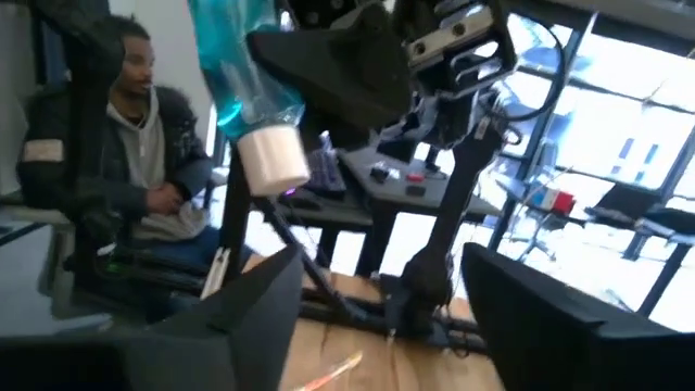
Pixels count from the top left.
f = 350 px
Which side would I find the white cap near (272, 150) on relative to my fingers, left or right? left
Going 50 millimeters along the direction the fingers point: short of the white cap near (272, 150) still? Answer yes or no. no
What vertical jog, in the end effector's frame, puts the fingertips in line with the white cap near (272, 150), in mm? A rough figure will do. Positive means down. -28
